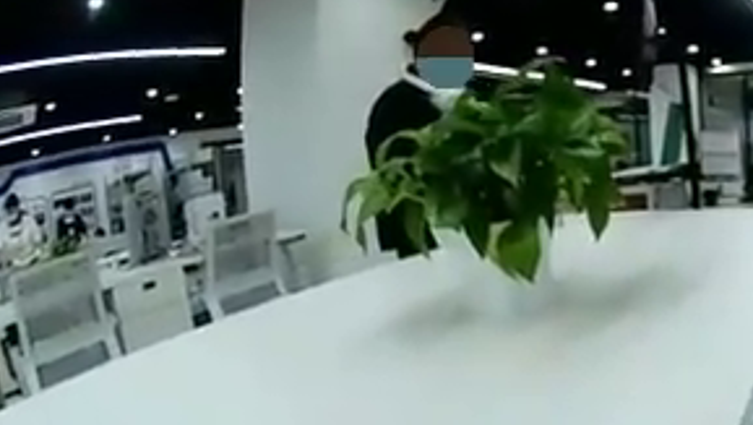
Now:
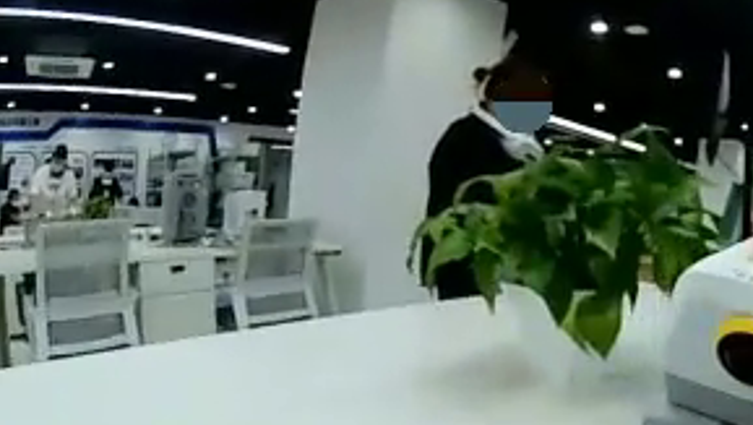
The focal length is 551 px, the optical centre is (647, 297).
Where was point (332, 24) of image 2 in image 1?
[261, 17]
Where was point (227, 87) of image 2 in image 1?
[171, 99]
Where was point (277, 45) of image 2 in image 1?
[212, 48]
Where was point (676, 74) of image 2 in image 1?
[612, 6]
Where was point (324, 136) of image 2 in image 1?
[270, 128]
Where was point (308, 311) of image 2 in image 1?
[278, 297]
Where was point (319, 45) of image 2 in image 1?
[252, 40]
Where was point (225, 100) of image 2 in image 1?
[170, 113]
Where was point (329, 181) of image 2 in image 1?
[283, 171]
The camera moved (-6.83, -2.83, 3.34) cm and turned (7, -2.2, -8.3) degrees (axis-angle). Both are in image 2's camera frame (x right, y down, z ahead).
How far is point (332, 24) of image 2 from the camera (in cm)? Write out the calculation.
In image 1: (261, 17)
Lens distortion: too large to triangulate
Depth ≈ 295.6 cm
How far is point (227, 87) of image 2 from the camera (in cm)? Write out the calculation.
In image 1: (171, 99)
Lens distortion: too large to triangulate
Depth ≈ 414.4 cm
